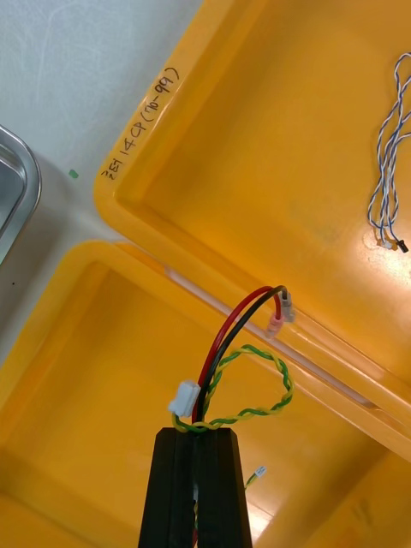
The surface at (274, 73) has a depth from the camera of 26.0 cm.
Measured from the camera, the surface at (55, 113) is 27.4 cm away.
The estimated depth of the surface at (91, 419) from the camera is 31.6 cm.
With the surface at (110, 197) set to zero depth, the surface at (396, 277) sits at 6.7 cm.
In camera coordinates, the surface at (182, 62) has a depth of 20.1 cm.
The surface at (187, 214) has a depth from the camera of 28.1 cm.
